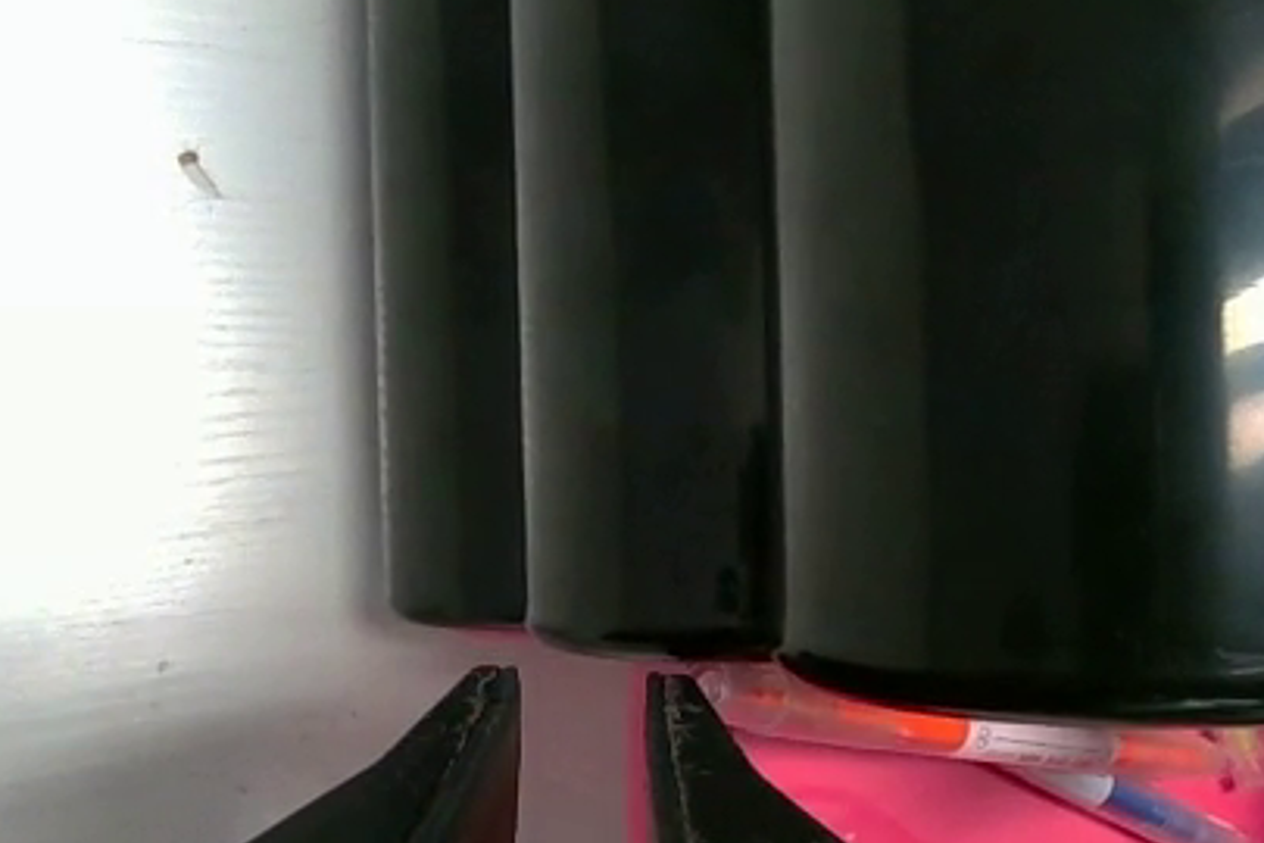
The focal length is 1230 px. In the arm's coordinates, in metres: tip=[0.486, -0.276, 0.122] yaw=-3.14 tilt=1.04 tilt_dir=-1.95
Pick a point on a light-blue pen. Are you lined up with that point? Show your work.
Light-blue pen: at (1178, 828)
Going straight down, the gripper lands at: (578, 699)
Error right in the image ≈ 0.149 m
Error up in the image ≈ -0.031 m
Image right, in the arm's axes = (cos(yaw), sin(yaw)) = (cos(-3.14), sin(-3.14)) = (-1.000, -0.002)
Image up, in the arm's axes = (-sin(yaw), cos(yaw)) = (0.002, -1.000)
Move = error right × image right + error up × image up = 0.149 × (-1.000, -0.002) + (-0.031) × (0.002, -1.000) = (-0.149, 0.031) m
New position = tip + move = (0.486, -0.276) + (-0.149, 0.031) = (0.337, -0.245) m
Length of the move = √((-0.149)² + 0.031²) = 0.152 m
Lined up (within 0.02 m)? 0.152 ≥ 0.02, so no
